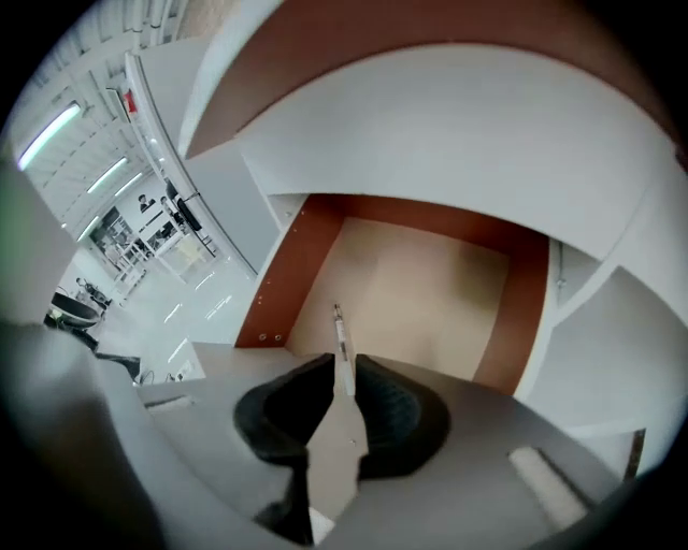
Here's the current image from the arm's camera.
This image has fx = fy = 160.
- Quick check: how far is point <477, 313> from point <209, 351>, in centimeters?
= 34.1
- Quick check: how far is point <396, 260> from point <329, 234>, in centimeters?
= 12.1
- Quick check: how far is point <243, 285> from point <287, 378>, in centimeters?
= 135.3
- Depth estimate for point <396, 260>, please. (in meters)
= 0.239
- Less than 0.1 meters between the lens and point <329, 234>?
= No
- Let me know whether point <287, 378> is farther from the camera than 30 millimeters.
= Yes
